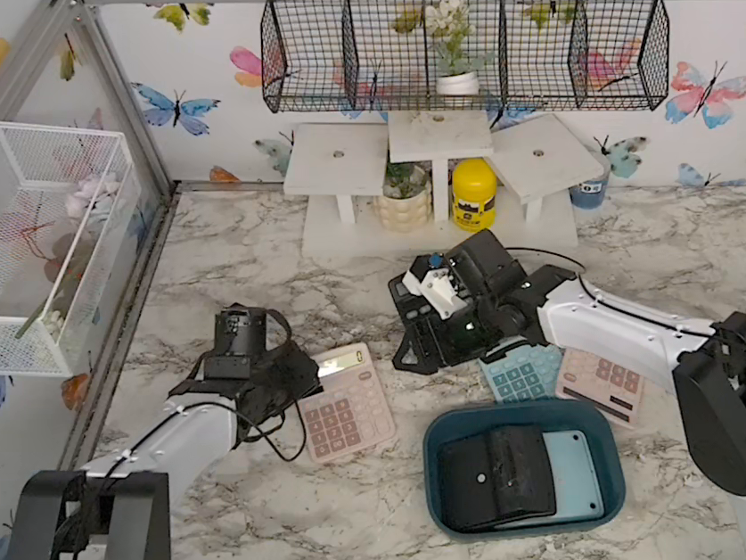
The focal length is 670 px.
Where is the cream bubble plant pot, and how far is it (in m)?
(405, 203), 1.098 m
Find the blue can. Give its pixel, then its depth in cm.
(590, 194), 116.9 cm
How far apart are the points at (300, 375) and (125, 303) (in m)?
0.473
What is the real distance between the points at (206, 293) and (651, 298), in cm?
71.7
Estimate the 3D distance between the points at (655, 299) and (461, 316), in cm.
40.1
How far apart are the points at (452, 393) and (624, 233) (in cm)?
42.9
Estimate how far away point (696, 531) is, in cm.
85.6
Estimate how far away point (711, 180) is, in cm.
124.2
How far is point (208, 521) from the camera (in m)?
0.859
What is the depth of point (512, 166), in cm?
105.4
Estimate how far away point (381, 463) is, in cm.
90.7
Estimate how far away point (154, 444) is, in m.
0.532
